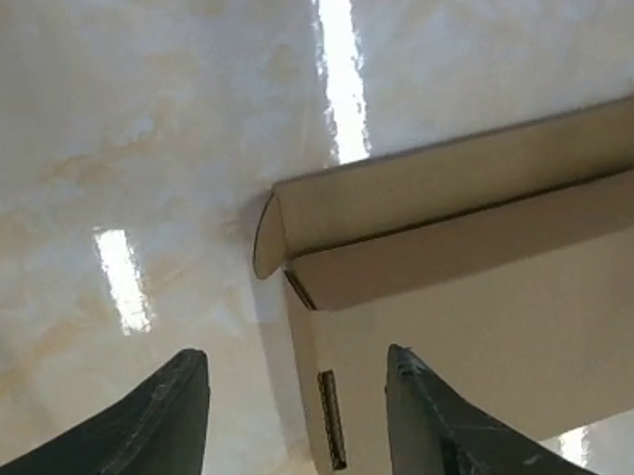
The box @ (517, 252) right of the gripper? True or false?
True.
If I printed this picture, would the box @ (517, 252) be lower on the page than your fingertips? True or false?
False.
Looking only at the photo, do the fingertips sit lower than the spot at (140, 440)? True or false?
False.
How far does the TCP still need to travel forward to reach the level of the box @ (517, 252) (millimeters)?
50 mm.
